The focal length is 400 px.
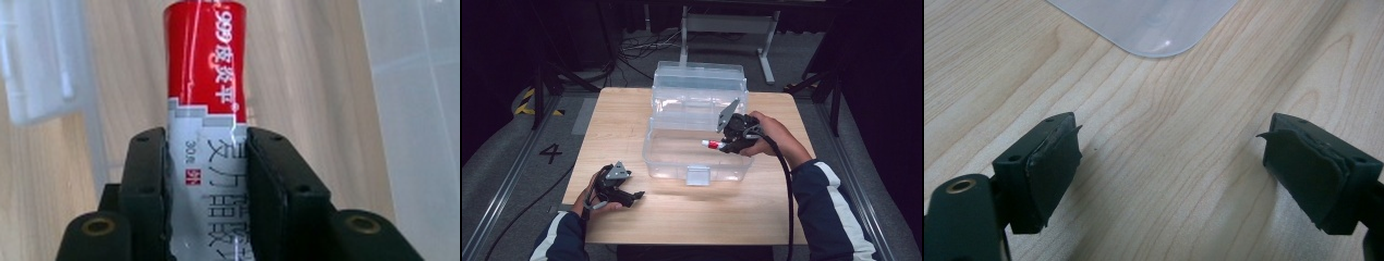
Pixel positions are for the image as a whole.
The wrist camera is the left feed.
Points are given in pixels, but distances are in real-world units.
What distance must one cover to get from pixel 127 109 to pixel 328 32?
150mm

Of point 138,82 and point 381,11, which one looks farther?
point 381,11

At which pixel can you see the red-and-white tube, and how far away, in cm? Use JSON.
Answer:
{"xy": [205, 105], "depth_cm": 9.8}

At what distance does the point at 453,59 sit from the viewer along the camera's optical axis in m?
0.321

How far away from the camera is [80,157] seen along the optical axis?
23.7 cm

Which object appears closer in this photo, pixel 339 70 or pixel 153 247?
pixel 153 247

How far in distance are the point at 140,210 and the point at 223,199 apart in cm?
2.7

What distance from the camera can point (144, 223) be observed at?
73 mm

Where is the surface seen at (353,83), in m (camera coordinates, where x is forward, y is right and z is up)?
(0.296, 0.086, 0.033)

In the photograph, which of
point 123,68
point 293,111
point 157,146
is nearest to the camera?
point 157,146

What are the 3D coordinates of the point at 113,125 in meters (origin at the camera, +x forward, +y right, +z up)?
(0.244, -0.074, 0.003)

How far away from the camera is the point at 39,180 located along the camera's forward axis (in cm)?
22.9

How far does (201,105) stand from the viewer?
0.098 m

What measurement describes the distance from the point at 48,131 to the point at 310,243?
0.657 ft

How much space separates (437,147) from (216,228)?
268 millimetres

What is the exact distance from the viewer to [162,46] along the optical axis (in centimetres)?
25.7

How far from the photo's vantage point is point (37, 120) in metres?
0.172

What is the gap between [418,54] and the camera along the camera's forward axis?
0.313 metres
